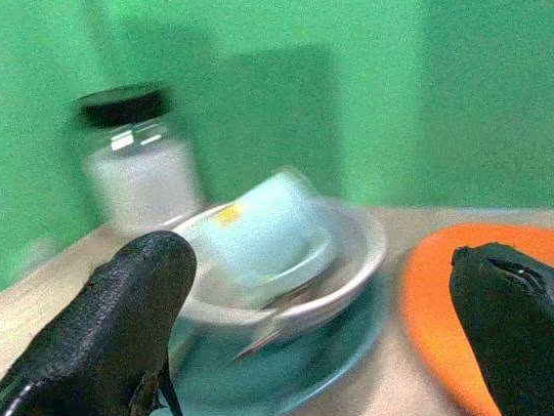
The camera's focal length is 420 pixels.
Q: Depth estimate for the pale cup near (264, 232), please.
A: From the viewpoint of this photo, the pale cup near (264, 232) is 25.8 cm away.
Q: Estimate the camera's range to the white bowl near (350, 268).
A: The white bowl near (350, 268) appears at a camera distance of 26.3 cm.
Q: Quick one: depth of the teal plate near (264, 386)?
A: The teal plate near (264, 386) lies at roughly 24.3 cm from the camera.
